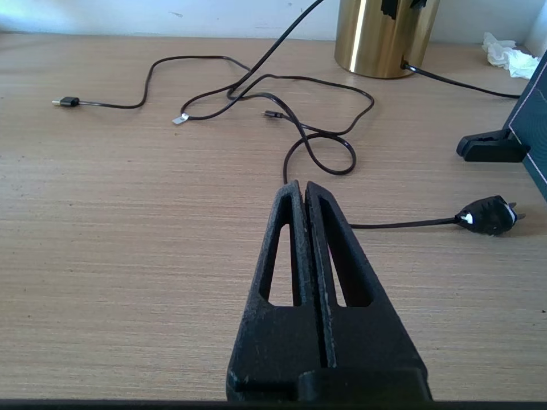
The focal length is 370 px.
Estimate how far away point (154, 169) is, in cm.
35.3
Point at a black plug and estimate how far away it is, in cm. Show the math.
Pixel: (489, 217)
Edges: (459, 225), (513, 210)
Size in the image = √((513 − 459)² + (225 − 210)²) = 56 px
Actual size ≈ 4.5 cm
Depth = focal length × actual size ÷ size in the image = 370 × 4.5 ÷ 56 = 29.7 cm
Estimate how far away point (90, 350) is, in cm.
23.5
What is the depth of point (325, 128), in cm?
40.1
